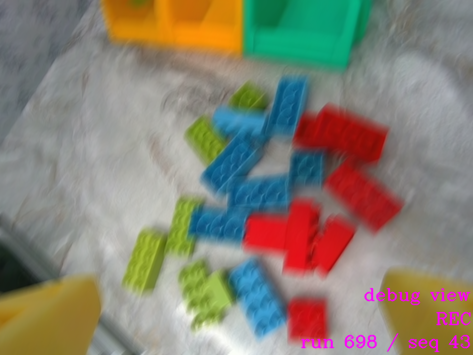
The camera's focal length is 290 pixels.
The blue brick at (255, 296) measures 3 centimetres across.
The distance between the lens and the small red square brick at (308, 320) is 24 centimetres.
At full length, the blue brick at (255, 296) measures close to 6 centimetres.
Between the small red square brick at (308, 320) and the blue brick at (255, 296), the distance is 5 centimetres.
